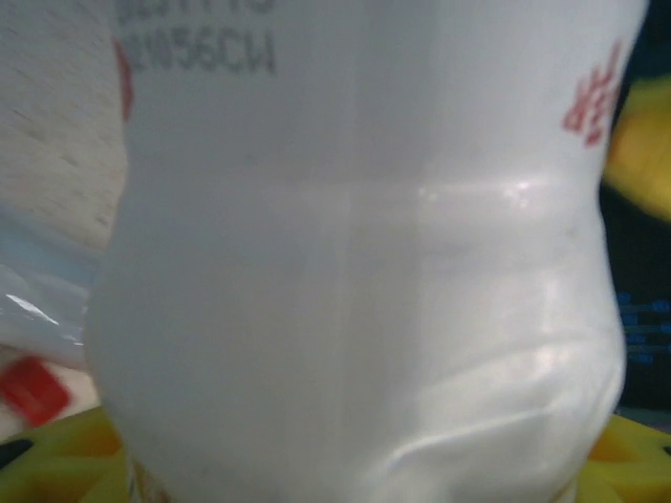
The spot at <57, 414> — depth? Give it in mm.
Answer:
173 millimetres.
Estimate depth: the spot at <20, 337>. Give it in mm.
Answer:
198 millimetres.
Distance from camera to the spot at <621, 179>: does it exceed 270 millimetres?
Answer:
No.
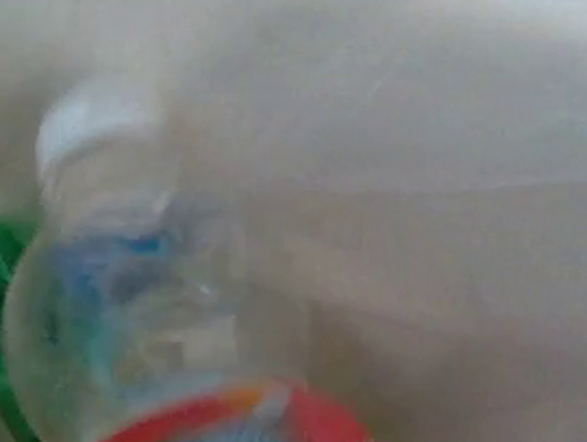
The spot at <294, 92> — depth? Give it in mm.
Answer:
168 millimetres.
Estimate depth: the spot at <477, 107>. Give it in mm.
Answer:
142 millimetres.
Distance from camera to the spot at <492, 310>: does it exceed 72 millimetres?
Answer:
Yes.
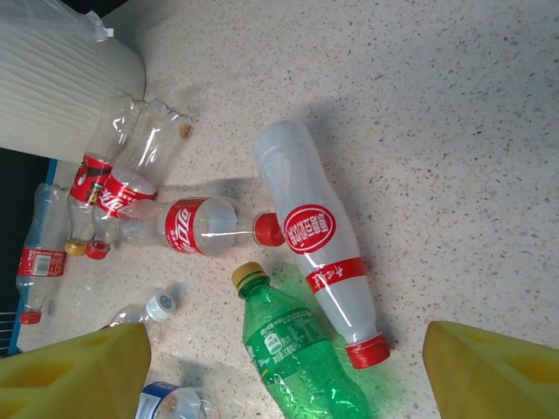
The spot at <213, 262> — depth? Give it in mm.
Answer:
390 millimetres.
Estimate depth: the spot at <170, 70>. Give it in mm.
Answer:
521 millimetres.
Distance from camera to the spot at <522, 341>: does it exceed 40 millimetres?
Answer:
Yes.
